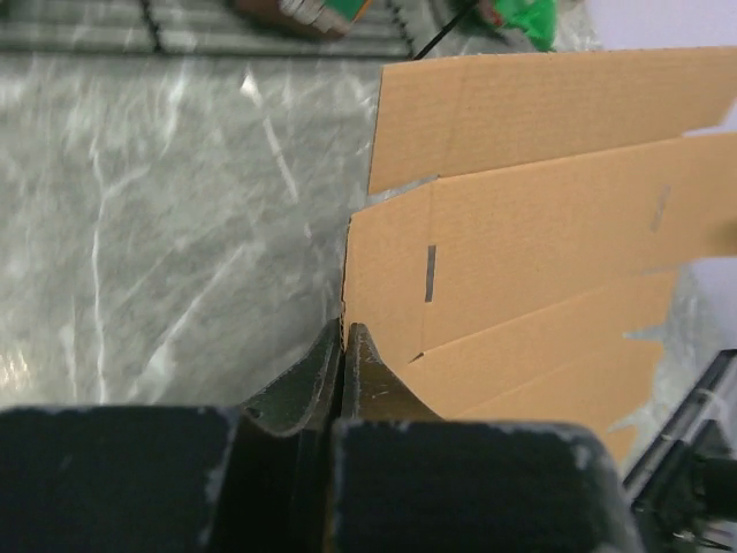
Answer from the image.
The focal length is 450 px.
Question: what is distance of the cardboard seen at (x=542, y=232) to the camera
Answer: In camera coordinates, the cardboard seen at (x=542, y=232) has a depth of 225 mm.

Question: Which has the lower depth value, the spot at (x=682, y=407) or the spot at (x=89, y=171)?
Answer: Between the spot at (x=89, y=171) and the spot at (x=682, y=407), the nearer to the camera turns out to be the spot at (x=89, y=171).

Question: how much further back is the spot at (x=268, y=107) compared to the spot at (x=377, y=214)
Answer: From the camera, the spot at (x=268, y=107) is more distant than the spot at (x=377, y=214) by 138 mm.

Question: What's the depth to the spot at (x=154, y=298)?
Answer: The camera sees the spot at (x=154, y=298) at a depth of 238 mm.

Question: What is the direct line distance between the cardboard seen at (x=542, y=232) and the spot at (x=638, y=126)?
Answer: The straight-line distance between the cardboard seen at (x=542, y=232) and the spot at (x=638, y=126) is 66 mm.

Question: Give me the depth of the spot at (x=473, y=157).
Answer: Looking through the camera, the spot at (x=473, y=157) is about 188 mm away.

Question: How far is the spot at (x=473, y=157) to the spot at (x=154, y=298)?
Answer: Measured in 3D, the distance from the spot at (x=473, y=157) to the spot at (x=154, y=298) is 176 mm.

Question: how far is it the spot at (x=268, y=107) to the spot at (x=89, y=171)
Answer: The estimated distance from the spot at (x=89, y=171) to the spot at (x=268, y=107) is 123 mm.

